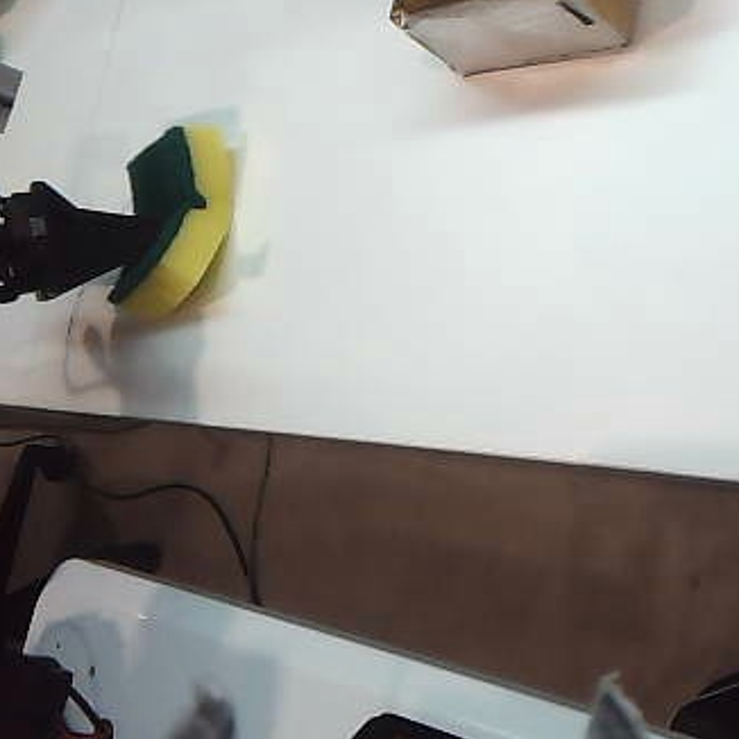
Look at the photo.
left/right distance from the fingertips to the tissue pack at column 533, row 14
1.0 cm right

how far forward must the claw go to be level with the tissue pack at column 533, row 14
36.2 cm

